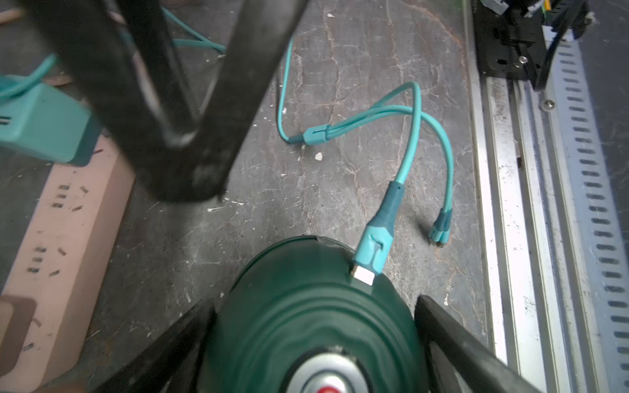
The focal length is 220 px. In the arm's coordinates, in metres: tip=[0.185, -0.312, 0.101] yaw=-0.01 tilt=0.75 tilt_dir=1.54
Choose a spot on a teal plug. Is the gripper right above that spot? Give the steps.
Teal plug: pixel (376, 240)
Going straight down, the gripper lands at: (313, 312)
Gap right in the picture ≈ 0.022 m
Gap up in the picture ≈ 0.026 m
Picture right, in the arm's axes = (cos(yaw), sin(yaw)) = (cos(-0.01), sin(-0.01)) = (1.000, -0.010)
Picture up, in the arm's axes = (-sin(yaw), cos(yaw)) = (0.010, 1.000)
Move = gap right × picture right + gap up × picture up = 0.022 × (1.000, -0.010) + 0.026 × (0.010, 1.000) = (0.022, 0.026) m
Goal = tip + move = (0.185, -0.312) + (0.022, 0.026) = (0.207, -0.286) m
Length of the move = √(0.022² + 0.026²) = 0.034 m
Lined up (within 0.02 m)? 0.034 ≥ 0.02, so no
